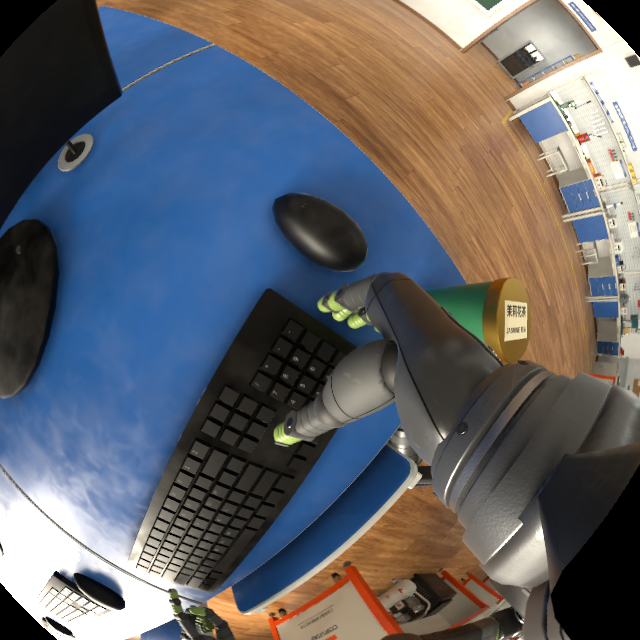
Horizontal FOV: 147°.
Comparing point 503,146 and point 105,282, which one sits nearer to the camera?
point 105,282

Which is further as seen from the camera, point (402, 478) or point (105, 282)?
point (402, 478)

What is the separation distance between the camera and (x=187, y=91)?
0.186 metres

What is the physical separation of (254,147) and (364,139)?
1257 millimetres

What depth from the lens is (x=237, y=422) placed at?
0.658 ft

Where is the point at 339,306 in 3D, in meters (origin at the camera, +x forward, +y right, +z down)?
(0.188, 0.015, -0.010)

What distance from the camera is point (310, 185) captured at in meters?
0.242

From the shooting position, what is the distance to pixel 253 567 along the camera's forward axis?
0.218 meters

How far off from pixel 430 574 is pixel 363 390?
10.233ft

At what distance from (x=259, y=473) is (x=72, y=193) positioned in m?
0.364

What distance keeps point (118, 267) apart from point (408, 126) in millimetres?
1810

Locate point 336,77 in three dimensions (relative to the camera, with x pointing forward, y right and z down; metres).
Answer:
(1.066, 0.107, -1.567)

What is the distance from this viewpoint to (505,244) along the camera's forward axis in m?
1.569

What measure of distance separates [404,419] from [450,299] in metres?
0.180

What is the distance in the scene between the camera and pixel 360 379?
3.90 inches

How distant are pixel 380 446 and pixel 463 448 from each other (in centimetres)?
25.6

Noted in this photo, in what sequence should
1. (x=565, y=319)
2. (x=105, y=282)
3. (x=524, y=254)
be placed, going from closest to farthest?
(x=105, y=282) → (x=524, y=254) → (x=565, y=319)

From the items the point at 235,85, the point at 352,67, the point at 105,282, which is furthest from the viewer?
the point at 352,67

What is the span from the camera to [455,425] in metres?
0.061

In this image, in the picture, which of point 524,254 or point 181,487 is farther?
point 524,254

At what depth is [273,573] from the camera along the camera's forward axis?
0.217 metres

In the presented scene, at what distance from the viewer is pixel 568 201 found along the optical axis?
2128 mm

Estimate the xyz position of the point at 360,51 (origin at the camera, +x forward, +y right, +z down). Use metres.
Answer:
(1.137, 0.324, -2.149)
